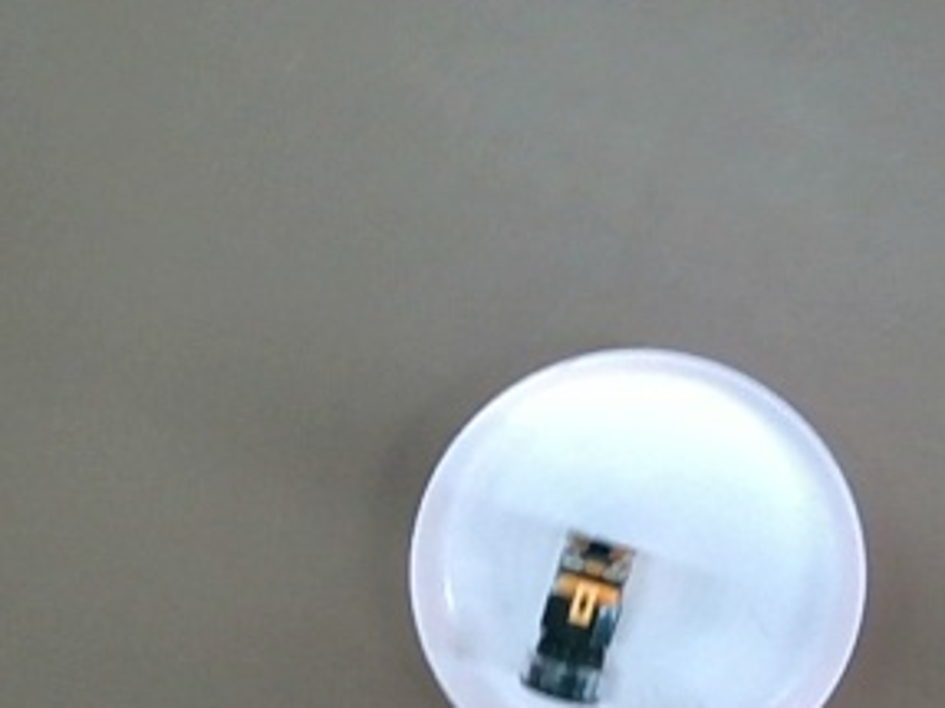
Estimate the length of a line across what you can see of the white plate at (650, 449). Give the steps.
Actual size ≈ 18.5 cm
Edge pixels: (413, 572), (864, 572)
Size in the image = 864 - 413 = 451 px
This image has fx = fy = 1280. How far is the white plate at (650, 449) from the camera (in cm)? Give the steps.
Depth = focal length × actual size / size in the image = 1280 × 18.5 / 451 = 52.5 cm
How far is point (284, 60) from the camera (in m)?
0.504
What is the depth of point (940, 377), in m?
0.515
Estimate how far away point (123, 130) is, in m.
0.512
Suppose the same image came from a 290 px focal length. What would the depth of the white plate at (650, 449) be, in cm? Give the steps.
Depth = focal length × actual size / size in the image = 290 × 18.5 / 451 = 11.9 cm
